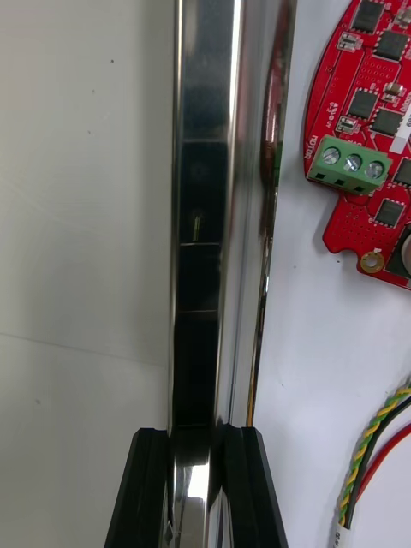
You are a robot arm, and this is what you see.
- How far is pixel 381,381 away from pixel 311,261 in cm?
- They're about 5 cm apart.
- How far is pixel 384,238 to pixel 361,23 in cm?
- Approximately 6 cm.
- How far away from the viewer does pixel 384,238 sit in cm?
- Close to 10 cm.
- Is it more than 6 cm from the camera to pixel 361,23?
- Yes
- What depth does the camera see pixel 311,261 at in cm?
- I'd say 10 cm.
